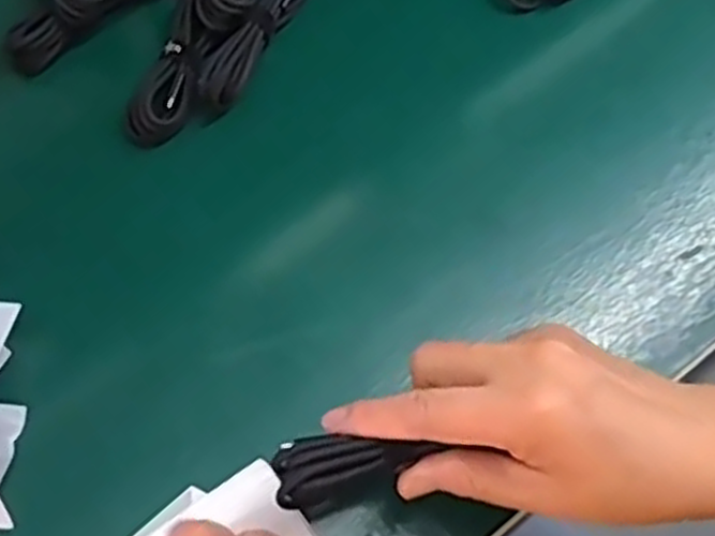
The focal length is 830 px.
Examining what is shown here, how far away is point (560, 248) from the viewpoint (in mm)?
467

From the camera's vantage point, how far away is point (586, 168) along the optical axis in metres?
0.49

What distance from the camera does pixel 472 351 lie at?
35.8 cm

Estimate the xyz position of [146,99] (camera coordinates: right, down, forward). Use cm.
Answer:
(-12.0, -9.7, 45.7)

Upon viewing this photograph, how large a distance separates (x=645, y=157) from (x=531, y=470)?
225 millimetres

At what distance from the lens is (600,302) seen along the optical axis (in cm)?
45.6

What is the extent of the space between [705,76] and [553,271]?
163mm

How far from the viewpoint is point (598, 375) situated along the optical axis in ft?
1.12

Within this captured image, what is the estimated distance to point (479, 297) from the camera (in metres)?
0.46

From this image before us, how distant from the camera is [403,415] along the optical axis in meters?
0.34

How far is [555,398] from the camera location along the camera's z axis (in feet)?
1.09

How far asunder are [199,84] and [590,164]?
0.23m

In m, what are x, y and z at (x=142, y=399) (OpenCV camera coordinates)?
(-0.112, 0.068, 0.425)

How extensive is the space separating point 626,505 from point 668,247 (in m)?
0.18

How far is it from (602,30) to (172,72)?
0.26m

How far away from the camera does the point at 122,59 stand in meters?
0.51

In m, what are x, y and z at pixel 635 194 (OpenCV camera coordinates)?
(0.147, -0.041, 0.484)
